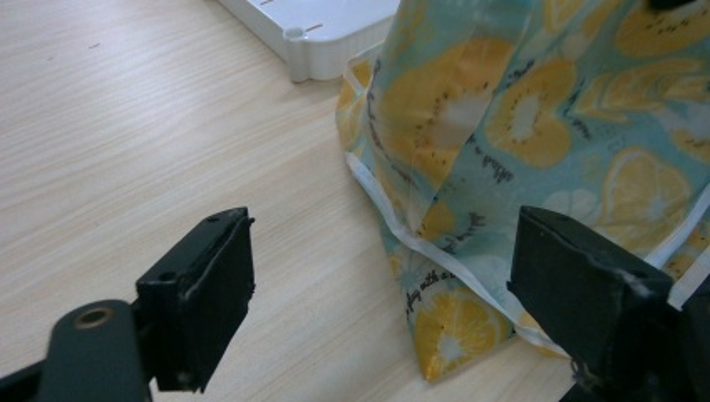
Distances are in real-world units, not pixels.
point [426, 106] ↔ point [394, 223] distance:
7.3 centimetres
larger camera distance point [394, 223] or point [426, 106]:
point [394, 223]
dist point [479, 198] to point [81, 114]:
27.6 centimetres
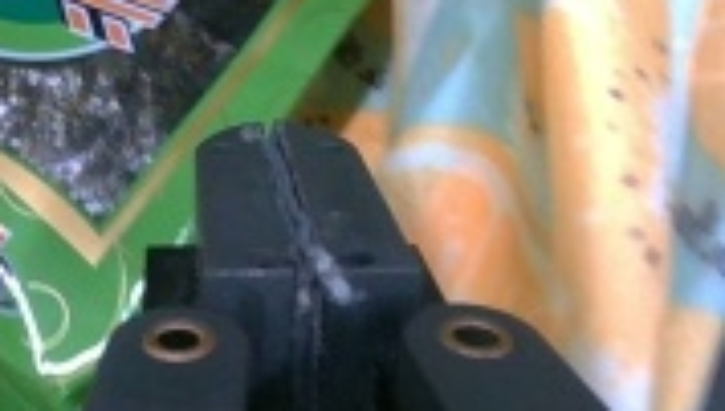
point [258, 63] ↔ point [230, 46] distance:
0.5 centimetres
larger camera distance point [258, 63] or point [498, 238]:
point [258, 63]
dist point [560, 242] to point [498, 238]:
0.7 centimetres
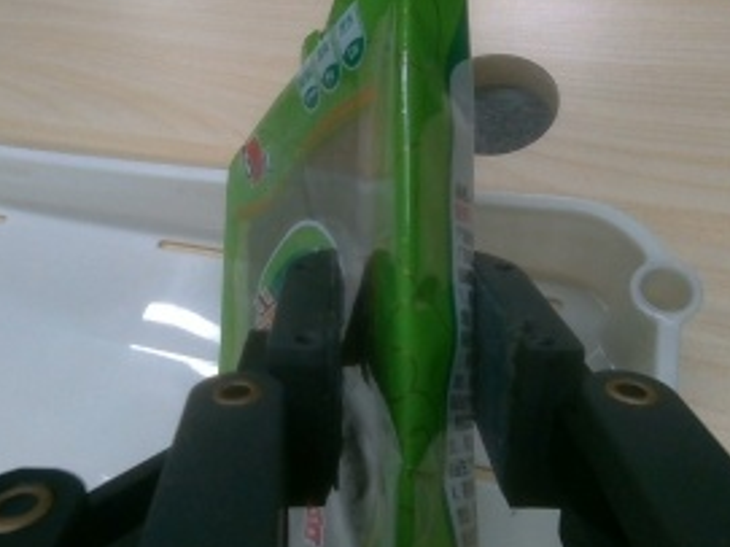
point [507, 41] ↔ point [572, 241] distance:
11.2 centimetres
larger camera distance point [558, 238] or point [521, 357]:
point [558, 238]
dist point [117, 365] to point [550, 537]:
15.5 centimetres
